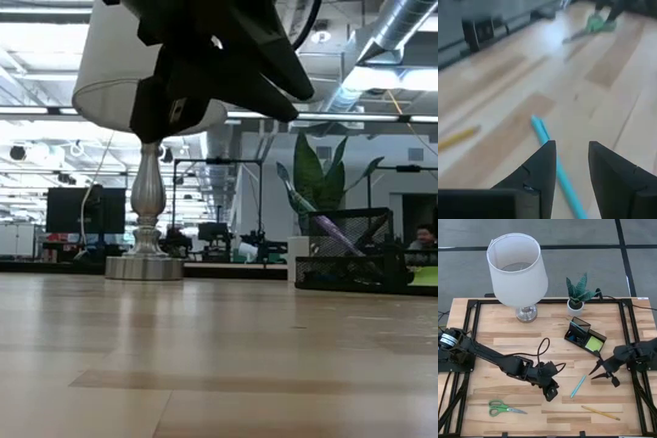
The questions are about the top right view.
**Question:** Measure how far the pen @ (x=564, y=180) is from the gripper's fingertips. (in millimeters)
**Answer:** 99 millimeters

